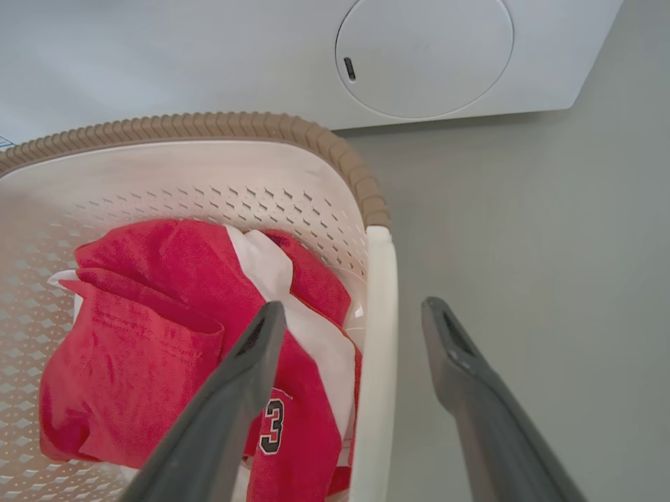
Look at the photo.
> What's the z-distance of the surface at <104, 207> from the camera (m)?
0.216 m.
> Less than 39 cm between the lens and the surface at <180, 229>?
Yes.
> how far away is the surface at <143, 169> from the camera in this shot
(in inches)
7.2 in.
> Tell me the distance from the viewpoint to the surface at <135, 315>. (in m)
0.180 m.
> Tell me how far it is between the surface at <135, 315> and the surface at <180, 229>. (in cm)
5.2 cm.
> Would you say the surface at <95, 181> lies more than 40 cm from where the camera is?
No.
